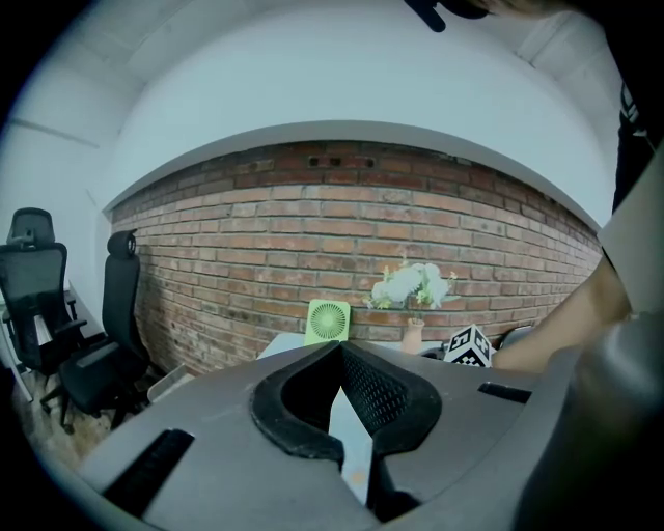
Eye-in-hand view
[request] How far back from the lens is the point at [320, 208]?
(A) 115.0 centimetres (B) 50.2 centimetres (C) 75.9 centimetres (D) 33.1 centimetres
[reply] B
[request] What's the straight distance from the point at [310, 139] over to the point at [324, 356]?
(A) 59.1 centimetres (B) 30.3 centimetres (C) 224.1 centimetres (D) 115.0 centimetres
[reply] A
[request] Where along the depth axis is the point at [246, 227], counting from the camera?
(A) 115.3 centimetres (B) 53.1 centimetres
[reply] B
[request] Say whether the point at [255, 213] sits closer to the lens than the point at [310, 139] does.
(A) No (B) Yes
[reply] A
[request] What's the straight distance from the point at [246, 227] over to the point at [395, 186]?
(A) 54.9 centimetres (B) 25.2 centimetres
[reply] A
